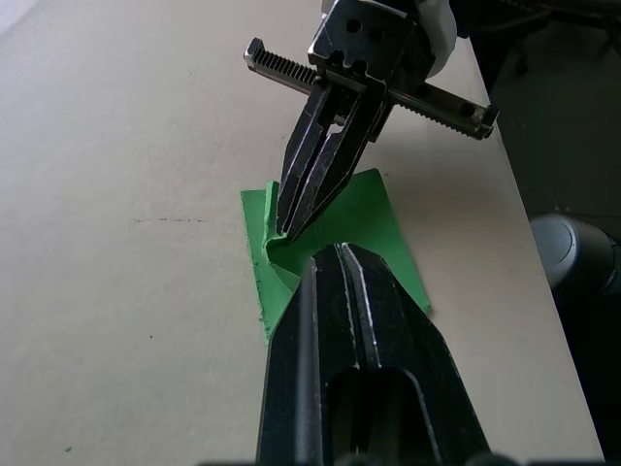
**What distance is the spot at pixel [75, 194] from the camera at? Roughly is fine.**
I'd say 7 in.

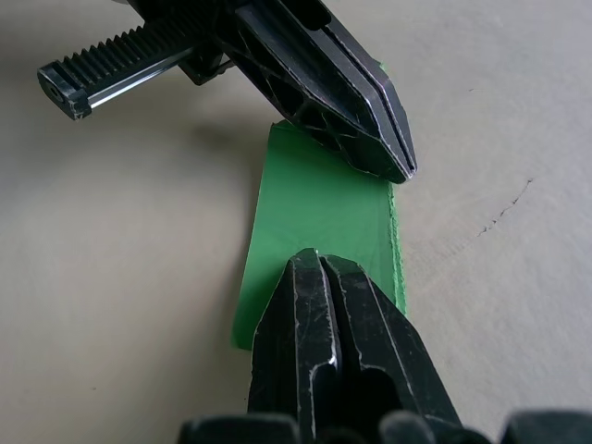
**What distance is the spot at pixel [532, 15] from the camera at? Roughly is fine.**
I'd say 7 in.

